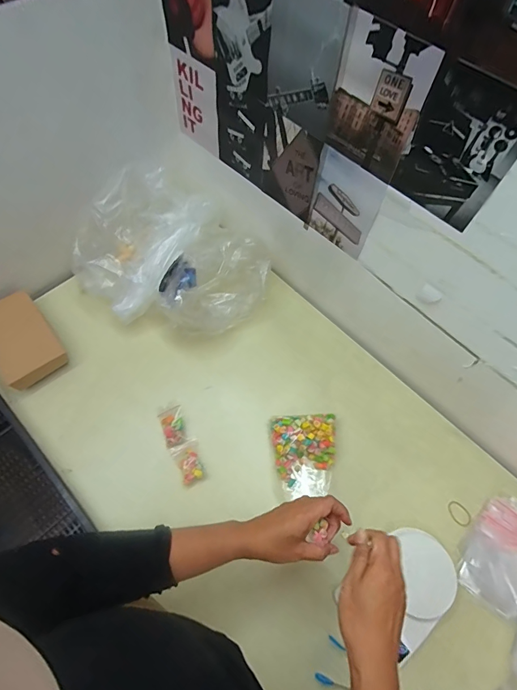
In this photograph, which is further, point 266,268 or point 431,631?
point 266,268

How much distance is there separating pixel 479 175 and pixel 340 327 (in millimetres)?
385

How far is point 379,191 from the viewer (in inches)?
21.30

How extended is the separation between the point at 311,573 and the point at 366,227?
55.4 cm

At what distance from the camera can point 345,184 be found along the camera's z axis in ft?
1.91

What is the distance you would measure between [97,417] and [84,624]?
1.598 ft

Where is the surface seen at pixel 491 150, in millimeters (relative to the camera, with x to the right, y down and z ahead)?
(249, -207, 409)

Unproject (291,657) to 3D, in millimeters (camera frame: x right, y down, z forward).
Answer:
(49, 461, 548)

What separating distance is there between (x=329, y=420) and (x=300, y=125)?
0.49 m

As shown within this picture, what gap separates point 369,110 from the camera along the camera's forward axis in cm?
48.0

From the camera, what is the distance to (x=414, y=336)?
67.6cm

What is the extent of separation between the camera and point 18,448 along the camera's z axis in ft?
3.05

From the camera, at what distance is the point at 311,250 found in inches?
28.85

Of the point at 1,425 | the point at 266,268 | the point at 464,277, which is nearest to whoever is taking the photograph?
the point at 464,277

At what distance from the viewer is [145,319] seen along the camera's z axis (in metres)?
0.77

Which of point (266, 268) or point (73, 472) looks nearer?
point (73, 472)

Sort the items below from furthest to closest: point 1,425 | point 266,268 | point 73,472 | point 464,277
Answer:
1. point 1,425
2. point 266,268
3. point 73,472
4. point 464,277

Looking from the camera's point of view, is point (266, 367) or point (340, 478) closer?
point (340, 478)

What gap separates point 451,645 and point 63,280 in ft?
3.28

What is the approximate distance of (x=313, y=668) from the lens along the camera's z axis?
21.31 inches

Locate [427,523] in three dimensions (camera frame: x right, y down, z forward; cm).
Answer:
(29.8, 31.5, 65.9)

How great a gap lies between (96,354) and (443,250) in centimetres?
65.3

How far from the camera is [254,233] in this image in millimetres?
793
